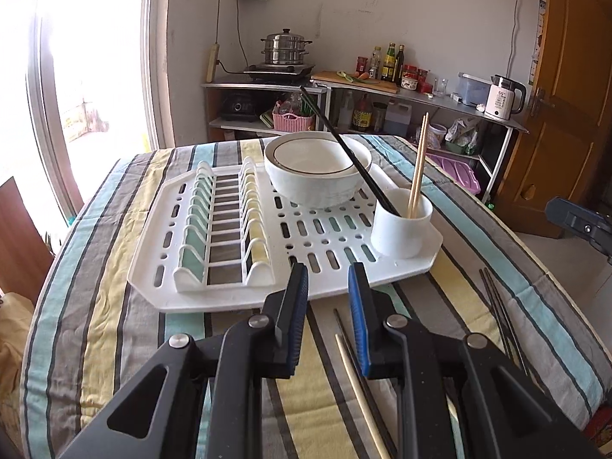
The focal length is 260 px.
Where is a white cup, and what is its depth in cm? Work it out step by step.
Pixel: (396, 236)
Edge pixels: (374, 215), (426, 231)
Size in pixels = √((426 - 374)² + (231 - 215)²) = 54 px
True size ≈ 6.4 cm
Distance = focal length · true size / size in pixels = 260 · 6.4 / 54 = 30.8 cm
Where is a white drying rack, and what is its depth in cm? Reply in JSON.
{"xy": [220, 242], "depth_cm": 30.5}
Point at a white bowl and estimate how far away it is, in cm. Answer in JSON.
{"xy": [303, 178], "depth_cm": 31.6}
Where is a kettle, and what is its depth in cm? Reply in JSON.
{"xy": [501, 95], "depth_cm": 105.9}
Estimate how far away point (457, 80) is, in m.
1.44
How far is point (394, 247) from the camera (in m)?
0.30
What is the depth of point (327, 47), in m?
1.51
